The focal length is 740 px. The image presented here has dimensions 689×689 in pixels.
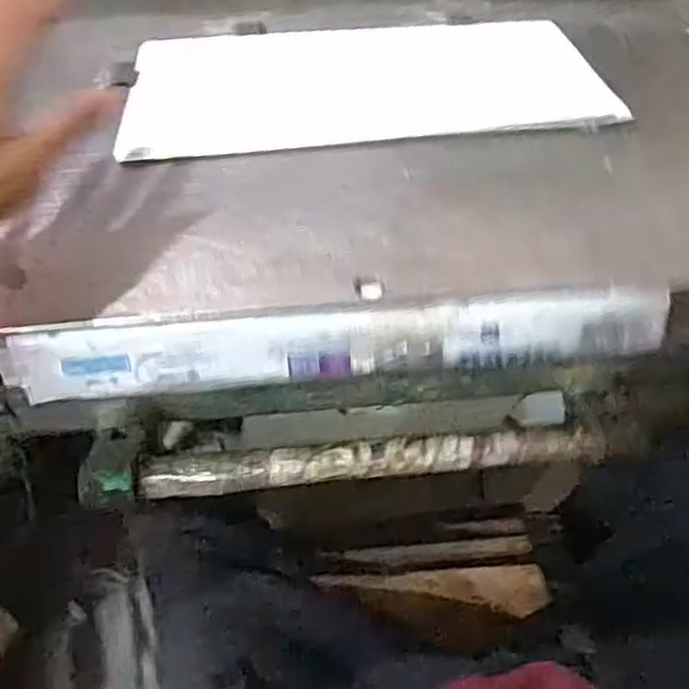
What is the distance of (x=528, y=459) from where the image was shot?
56.4cm

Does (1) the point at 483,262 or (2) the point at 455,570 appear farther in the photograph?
(2) the point at 455,570

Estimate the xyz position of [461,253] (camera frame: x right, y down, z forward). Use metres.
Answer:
(0.068, -0.053, 0.423)

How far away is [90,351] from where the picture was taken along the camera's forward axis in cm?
40.5

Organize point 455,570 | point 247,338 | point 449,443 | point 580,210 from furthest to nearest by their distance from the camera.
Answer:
point 455,570, point 449,443, point 580,210, point 247,338

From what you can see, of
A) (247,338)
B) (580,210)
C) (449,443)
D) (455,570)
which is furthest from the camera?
(455,570)

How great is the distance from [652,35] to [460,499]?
2.955 feet

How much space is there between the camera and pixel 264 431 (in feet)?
4.029

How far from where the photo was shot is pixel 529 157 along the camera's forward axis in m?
0.486

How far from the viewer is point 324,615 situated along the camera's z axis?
64.7 centimetres

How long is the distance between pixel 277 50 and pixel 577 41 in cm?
25.6

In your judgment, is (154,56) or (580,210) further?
(154,56)

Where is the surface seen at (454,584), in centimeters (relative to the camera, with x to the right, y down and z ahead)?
(9.0, 19.0, 63.6)

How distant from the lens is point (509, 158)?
0.483 m

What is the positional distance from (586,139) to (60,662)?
0.993 meters

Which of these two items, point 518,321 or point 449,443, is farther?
point 449,443

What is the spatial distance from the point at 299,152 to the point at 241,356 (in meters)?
0.162

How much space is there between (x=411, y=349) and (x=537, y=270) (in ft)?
0.281

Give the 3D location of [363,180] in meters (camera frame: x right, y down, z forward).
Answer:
(0.012, -0.106, 0.466)

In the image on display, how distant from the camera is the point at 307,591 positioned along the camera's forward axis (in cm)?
66.1

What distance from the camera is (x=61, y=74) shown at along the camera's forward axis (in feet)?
1.873

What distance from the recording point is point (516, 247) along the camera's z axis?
428 millimetres

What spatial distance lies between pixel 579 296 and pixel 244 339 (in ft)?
0.612
